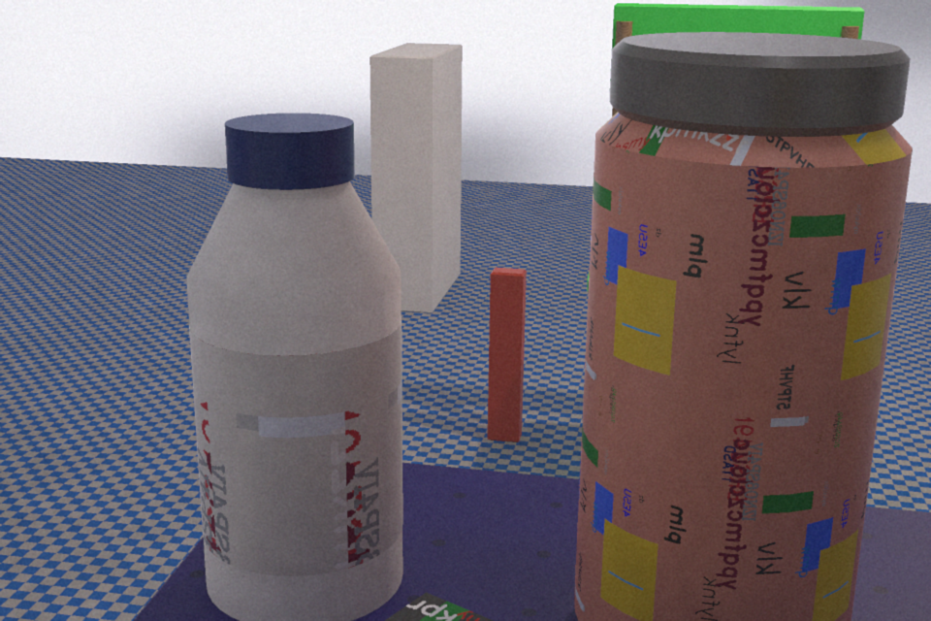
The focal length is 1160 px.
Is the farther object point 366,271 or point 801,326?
point 366,271

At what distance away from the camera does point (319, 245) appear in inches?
10.37

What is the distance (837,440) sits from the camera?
0.785ft

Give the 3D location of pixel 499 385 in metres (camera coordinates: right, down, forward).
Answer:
(0.068, 0.147, 2.275)

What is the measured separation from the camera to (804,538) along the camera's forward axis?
9.59 inches

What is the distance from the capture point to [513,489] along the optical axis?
1.176 feet

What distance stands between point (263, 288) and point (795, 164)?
11.7cm

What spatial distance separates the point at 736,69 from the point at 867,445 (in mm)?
88

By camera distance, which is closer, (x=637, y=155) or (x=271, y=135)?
(x=637, y=155)

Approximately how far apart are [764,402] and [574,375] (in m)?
2.448

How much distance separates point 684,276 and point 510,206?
4.123 metres

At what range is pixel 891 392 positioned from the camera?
2588mm

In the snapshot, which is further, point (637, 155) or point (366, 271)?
point (366, 271)

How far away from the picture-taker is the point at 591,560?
26.7 cm

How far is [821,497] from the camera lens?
0.242 metres

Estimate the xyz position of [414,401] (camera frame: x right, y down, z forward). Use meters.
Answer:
(-0.110, 0.196, 2.509)

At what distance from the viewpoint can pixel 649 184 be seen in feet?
0.753
